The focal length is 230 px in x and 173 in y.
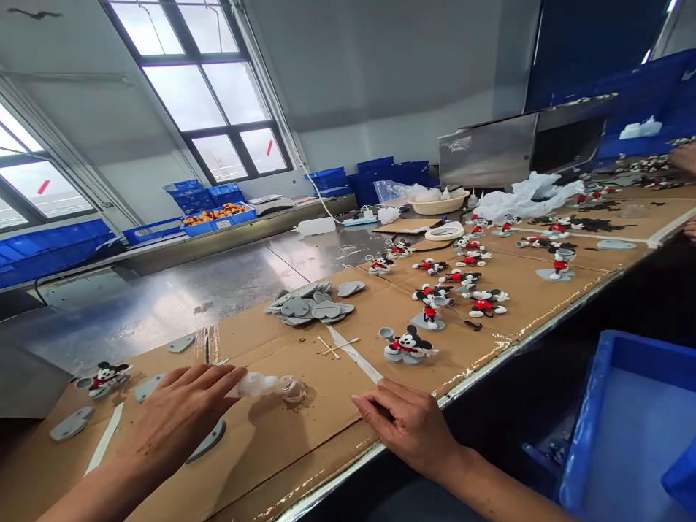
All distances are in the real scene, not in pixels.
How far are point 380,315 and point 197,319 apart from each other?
48.6 cm

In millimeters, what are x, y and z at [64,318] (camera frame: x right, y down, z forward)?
(-1539, 415, 1117)

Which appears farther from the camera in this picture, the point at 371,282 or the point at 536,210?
the point at 536,210

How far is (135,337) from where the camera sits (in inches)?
22.11

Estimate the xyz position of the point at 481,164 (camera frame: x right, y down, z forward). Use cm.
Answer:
(57.6, -55.4, 103.7)

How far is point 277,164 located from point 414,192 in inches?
110.15

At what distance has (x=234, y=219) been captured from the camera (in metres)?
1.215

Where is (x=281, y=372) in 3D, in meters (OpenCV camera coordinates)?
(-0.107, 0.238, 0.361)

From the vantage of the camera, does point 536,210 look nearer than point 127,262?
Yes

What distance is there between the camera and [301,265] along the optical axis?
2.532 ft

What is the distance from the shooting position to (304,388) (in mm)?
326

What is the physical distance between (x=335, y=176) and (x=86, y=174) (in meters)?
2.866

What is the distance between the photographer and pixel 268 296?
24.30 inches

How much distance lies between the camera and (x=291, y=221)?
1.340m

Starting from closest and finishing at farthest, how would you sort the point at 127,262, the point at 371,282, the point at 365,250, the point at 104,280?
the point at 371,282 < the point at 365,250 < the point at 104,280 < the point at 127,262

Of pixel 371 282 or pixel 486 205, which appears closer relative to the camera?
pixel 371 282

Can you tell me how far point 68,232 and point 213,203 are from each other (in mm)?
1715

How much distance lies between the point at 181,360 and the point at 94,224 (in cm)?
147.8

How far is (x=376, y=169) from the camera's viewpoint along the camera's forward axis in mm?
3371

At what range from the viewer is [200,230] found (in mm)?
1176

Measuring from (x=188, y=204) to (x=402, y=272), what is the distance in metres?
2.916

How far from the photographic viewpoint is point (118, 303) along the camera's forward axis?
1.107 m

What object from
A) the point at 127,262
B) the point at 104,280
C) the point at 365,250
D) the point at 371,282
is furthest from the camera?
the point at 127,262
